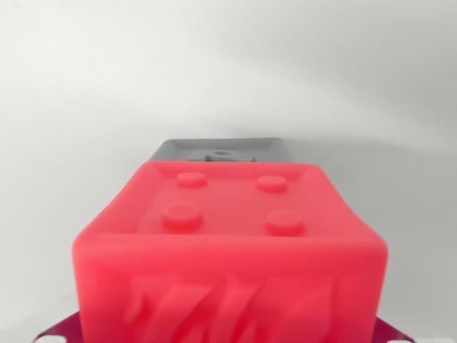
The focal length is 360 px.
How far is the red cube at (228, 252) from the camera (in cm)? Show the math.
Physical span ≈ 5.6 cm
Endpoints: (73, 252), (386, 252)
Span in pixels = 386 - 73 = 313 px
Depth = focal length × physical span / span in pixels = 360 × 5.6 / 313 = 6.4 cm
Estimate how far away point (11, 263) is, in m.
0.186
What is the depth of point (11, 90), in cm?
16.1
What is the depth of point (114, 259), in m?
0.064
